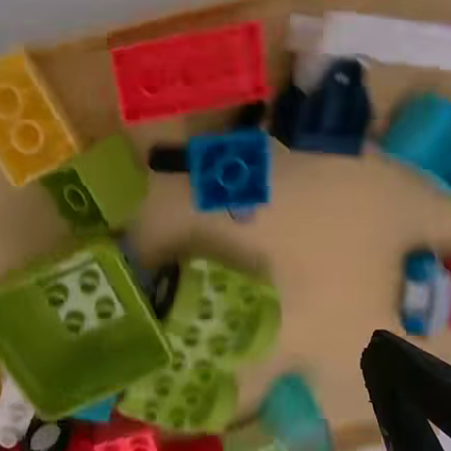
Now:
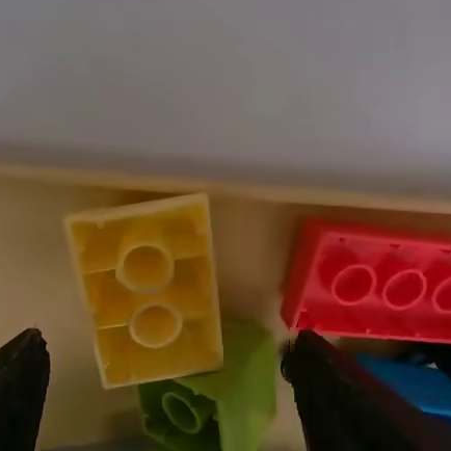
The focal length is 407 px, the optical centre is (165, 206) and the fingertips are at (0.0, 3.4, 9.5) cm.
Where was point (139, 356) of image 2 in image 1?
[29, 162]
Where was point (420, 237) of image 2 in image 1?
[186, 35]
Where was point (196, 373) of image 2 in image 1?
[65, 161]
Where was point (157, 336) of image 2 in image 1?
[32, 145]
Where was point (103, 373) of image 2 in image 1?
[11, 179]
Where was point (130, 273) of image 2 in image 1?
[0, 108]
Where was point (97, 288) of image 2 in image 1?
out of view
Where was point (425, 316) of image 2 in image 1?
[215, 88]
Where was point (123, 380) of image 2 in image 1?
[23, 180]
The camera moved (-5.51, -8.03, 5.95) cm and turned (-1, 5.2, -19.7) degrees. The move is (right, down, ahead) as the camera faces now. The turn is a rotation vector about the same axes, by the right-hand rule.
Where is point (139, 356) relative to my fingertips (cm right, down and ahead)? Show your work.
In image 1: (29, 162)
Lens distortion: small
With the camera's turn undone = (29, 162) rotated by (1, -5.2, 19.7) degrees = (12, 102)
Parallax in y = 102 - 356 = -254 px
Pixels from centre = 102 - 206 = -104 px
Depth = (focal length × move down - pixels from centre × move ahead) / parallax = (407 × (-8.03) - (-104) × 5.95) / (-254) = (-3268.21 - (-618.8)) / (-254) = -2649.41 / (-254) = 10.4 cm
Right of the camera = (x - centre x) × depth / focal length = (139 - 165) × 10.4 / 407 = -0.7 cm
Down from the camera = (y - centre y) × depth / focal length = (356 - 206) × 10.4 / 407 = 3.8 cm
From the fingertips = (right, down, depth) - fingertips = (-0.7, 3.8, 10.4) - (0.0, 3.4, 9.5) = (-0.7, 0.4, 0.9) cm
Would the fingertips close on that exact spot? maybe
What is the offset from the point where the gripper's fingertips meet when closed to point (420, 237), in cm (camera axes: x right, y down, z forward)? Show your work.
In image 1: (186, 35)
Lens distortion: small
With the camera's turn undone = (186, 35) rotated by (1, -5.2, 19.7) degrees = (207, 39)
Parallax in x = 207 - 420 = -213 px
Pixels from centre = 207 - 165 = 42 px
Depth = (focal length × move right - pixels from centre × move ahead) / parallax = (407 × (-5.51) - 42 × 5.95) / (-213) = (-2242.57 - 249.9) / (-213) = -2492.47 / (-213) = 11.7 cm
Right of the camera = (x - centre x) × depth / focal length = (420 - 165) × 11.7 / 407 = 7.3 cm
Down from the camera = (y - centre y) × depth / focal length = (237 - 206) × 11.7 / 407 = 0.9 cm
From the fingertips = (right, down, depth) - fingertips = (7.3, 0.9, 11.7) - (0.0, 3.4, 9.5) = (7.3, -2.5, 2.2) cm
Would the fingertips close on that exact spot? no
